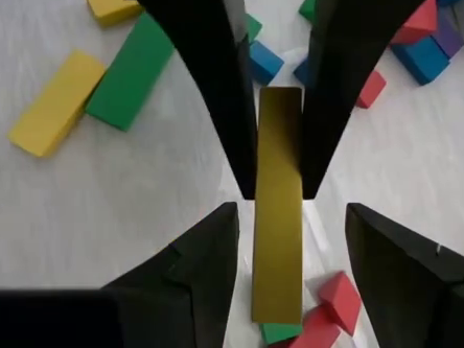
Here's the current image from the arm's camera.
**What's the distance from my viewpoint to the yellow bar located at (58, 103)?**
0.228 m

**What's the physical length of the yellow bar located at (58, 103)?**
0.078 m

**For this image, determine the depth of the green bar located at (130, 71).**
0.240 m

